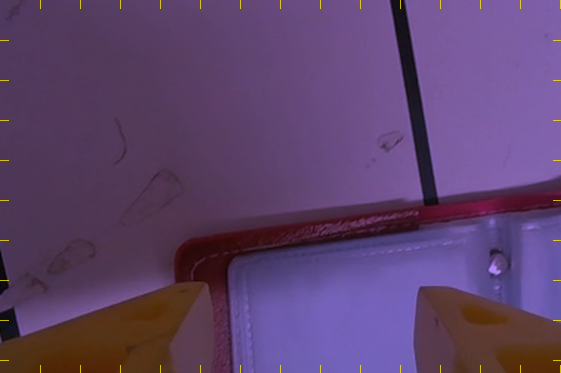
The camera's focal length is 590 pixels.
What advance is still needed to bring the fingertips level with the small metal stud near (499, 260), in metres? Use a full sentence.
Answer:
The small metal stud near (499, 260) lies ahead of the gripper tips, along the gripper axis, by 0.045 m.
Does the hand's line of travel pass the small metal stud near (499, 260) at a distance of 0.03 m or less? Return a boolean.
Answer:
false
